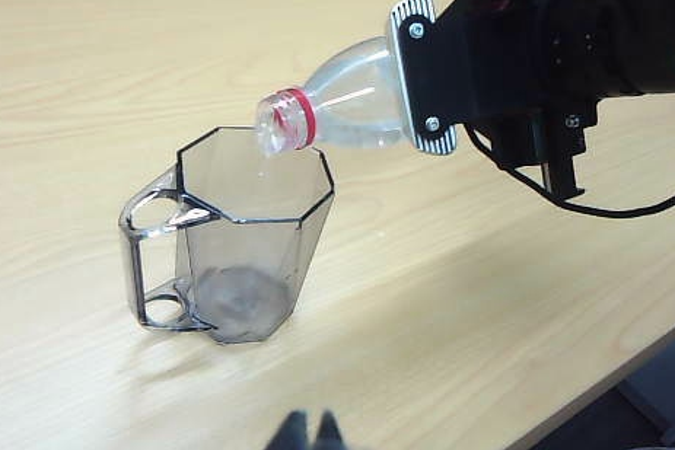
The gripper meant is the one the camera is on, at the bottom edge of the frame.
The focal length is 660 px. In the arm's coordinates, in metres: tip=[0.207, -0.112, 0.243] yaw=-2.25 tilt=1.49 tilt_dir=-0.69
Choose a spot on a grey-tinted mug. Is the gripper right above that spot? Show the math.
Grey-tinted mug: at (248, 238)
Spot straight below the gripper: below the image
Gap right in the image ≈ -0.035 m
Gap up in the image ≈ 0.189 m
Image right, in the arm's axes = (cos(yaw), sin(yaw)) = (cos(-2.25), sin(-2.25)) = (-0.628, -0.778)
Image up, in the arm's axes = (-sin(yaw), cos(yaw)) = (0.778, -0.628)
Move = gap right * image right + gap up * image up = -0.035 * (-0.628, -0.778) + 0.189 * (0.778, -0.628) = (0.169, -0.091) m
New position = tip + move = (0.207, -0.112) + (0.169, -0.091) = (0.376, -0.203) m
Length of the move = sqrt(0.169^2 + (-0.091)^2) = 0.192 m
Lined up (within 0.02 m)? 0.192 >= 0.02, so no
